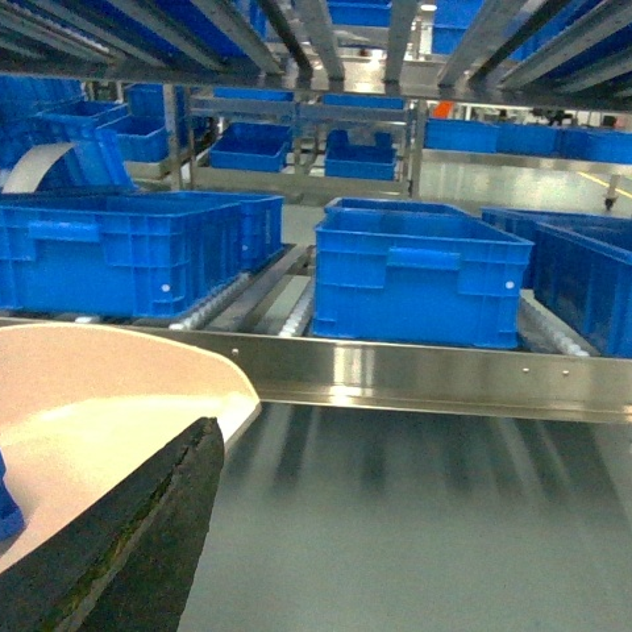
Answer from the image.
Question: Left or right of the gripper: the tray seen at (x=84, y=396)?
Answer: left

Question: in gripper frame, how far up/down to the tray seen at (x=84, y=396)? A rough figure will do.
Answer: Go 6 inches down.

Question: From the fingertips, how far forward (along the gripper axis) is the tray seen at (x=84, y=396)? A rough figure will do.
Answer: It's 8 inches.

